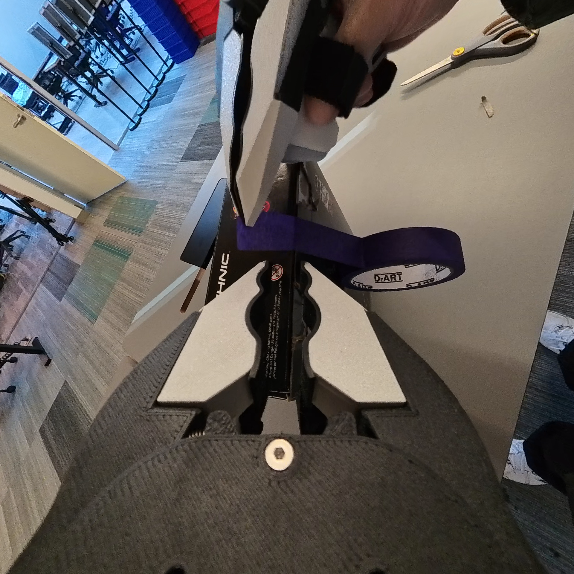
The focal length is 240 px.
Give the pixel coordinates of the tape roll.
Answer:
[419,264]

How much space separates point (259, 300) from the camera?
0.338ft

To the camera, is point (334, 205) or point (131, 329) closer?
point (334, 205)

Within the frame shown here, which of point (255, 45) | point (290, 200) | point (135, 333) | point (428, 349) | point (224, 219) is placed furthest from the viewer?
point (135, 333)

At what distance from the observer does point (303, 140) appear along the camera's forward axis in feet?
0.446

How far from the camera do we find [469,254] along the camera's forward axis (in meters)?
0.336

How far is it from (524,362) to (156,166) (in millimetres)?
3249

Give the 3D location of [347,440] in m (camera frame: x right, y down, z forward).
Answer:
(0.013, 0.033, 0.052)

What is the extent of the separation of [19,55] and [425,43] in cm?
431.6

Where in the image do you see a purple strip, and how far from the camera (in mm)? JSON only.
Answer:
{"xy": [267, 233], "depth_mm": 155}

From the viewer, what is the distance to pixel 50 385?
7.267 ft

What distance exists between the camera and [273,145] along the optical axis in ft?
0.392

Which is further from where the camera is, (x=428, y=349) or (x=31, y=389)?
(x=31, y=389)

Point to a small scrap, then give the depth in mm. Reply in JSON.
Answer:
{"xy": [487, 106], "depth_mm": 391}

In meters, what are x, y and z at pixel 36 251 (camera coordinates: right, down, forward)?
(-3.770, -0.533, 3.622)

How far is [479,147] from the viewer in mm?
377

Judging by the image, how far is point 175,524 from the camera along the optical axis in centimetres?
4.1

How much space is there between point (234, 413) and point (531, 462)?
973mm

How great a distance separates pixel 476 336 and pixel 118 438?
0.374 m

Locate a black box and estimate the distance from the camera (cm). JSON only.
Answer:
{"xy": [279, 326], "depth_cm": 13.9}

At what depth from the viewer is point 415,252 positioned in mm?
172
